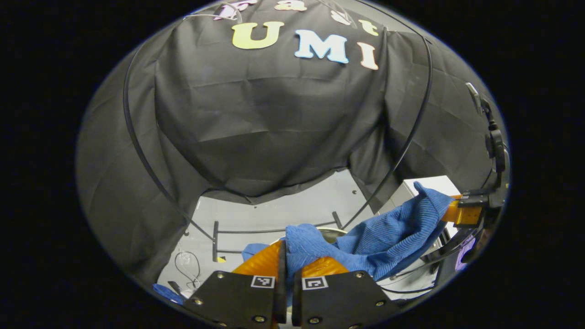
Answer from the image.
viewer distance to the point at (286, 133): 90.3 centimetres
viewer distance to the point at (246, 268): 7.5 centimetres
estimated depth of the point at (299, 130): 90.1 centimetres
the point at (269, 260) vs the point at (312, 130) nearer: The point at (269, 260)
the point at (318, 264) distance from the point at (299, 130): 88.8 centimetres
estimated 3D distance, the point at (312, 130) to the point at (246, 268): 92.4 centimetres
